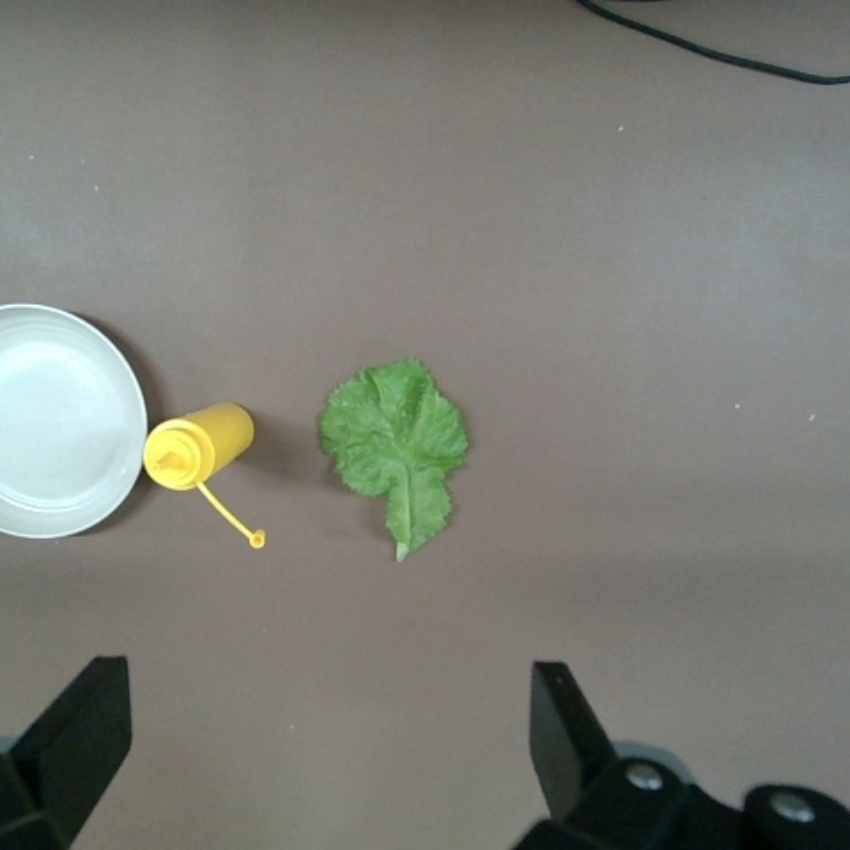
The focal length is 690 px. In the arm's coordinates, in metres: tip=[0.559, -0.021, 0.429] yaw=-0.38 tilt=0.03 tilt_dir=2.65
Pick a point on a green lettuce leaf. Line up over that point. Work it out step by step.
Green lettuce leaf: pixel (390, 432)
Where the gripper would land: (379, 443)
Gap right in the image ≈ 0.009 m
Gap up in the image ≈ 0.009 m
Image right, in the arm's axes = (cos(yaw), sin(yaw)) = (cos(-0.38), sin(-0.38)) = (0.929, -0.371)
Image up, in the arm's axes = (-sin(yaw), cos(yaw)) = (0.371, 0.929)
Move = gap right × image right + gap up × image up = 0.009 × (0.929, -0.371) + 0.009 × (0.371, 0.929) = (0.012, 0.005) m
New position = tip + move = (0.559, -0.021) + (0.012, 0.005) = (0.571, -0.016) m
Length of the move = √(0.012² + 0.005²) = 0.013 m
Lined up before moving (within 0.02 m)? 0.013 < 0.02, so yes
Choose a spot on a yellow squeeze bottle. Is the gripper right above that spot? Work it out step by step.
Yellow squeeze bottle: pixel (190, 447)
Where the gripper would land: (379, 443)
Gap right in the image ≈ -0.118 m
Gap up in the image ≈ 0.018 m
Image right, in the arm's axes = (cos(yaw), sin(yaw)) = (cos(-0.38), sin(-0.38)) = (0.929, -0.371)
Image up, in the arm's axes = (-sin(yaw), cos(yaw)) = (0.371, 0.929)
Move = gap right × image right + gap up × image up = -0.118 × (0.929, -0.371) + 0.018 × (0.371, 0.929) = (-0.103, 0.060) m
New position = tip + move = (0.559, -0.021) + (-0.103, 0.060) = (0.456, 0.039) m
Length of the move = √((-0.103)² + 0.060²) = 0.119 m
Lined up (within 0.02 m)? 0.119 ≥ 0.02, so no
